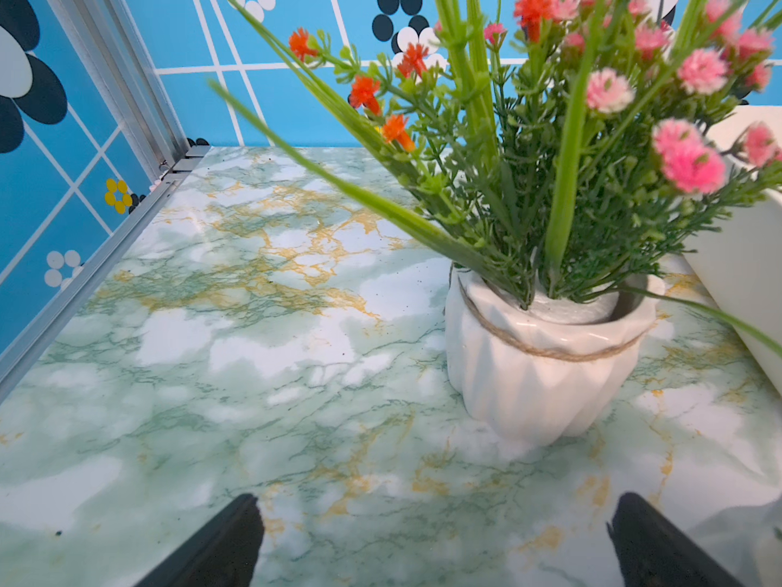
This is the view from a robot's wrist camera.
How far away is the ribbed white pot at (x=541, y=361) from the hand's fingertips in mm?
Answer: Approximately 68 millimetres.
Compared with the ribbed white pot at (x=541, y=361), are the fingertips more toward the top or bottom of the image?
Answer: Bottom.
